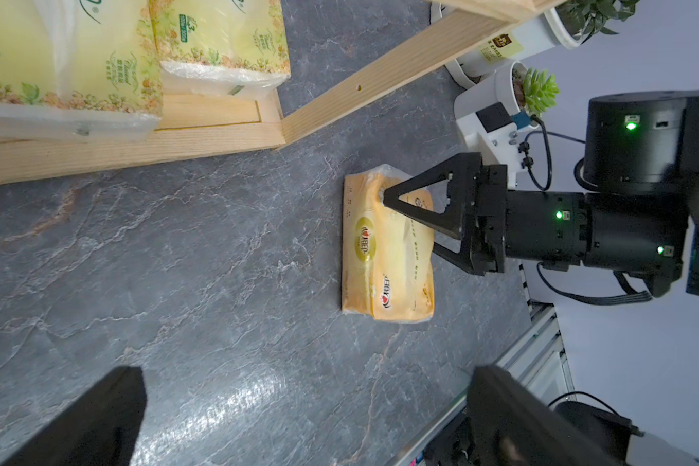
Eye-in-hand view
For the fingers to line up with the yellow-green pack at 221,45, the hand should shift 5.1 cm to the left.
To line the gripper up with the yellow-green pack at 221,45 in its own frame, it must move 6.4 cm up.
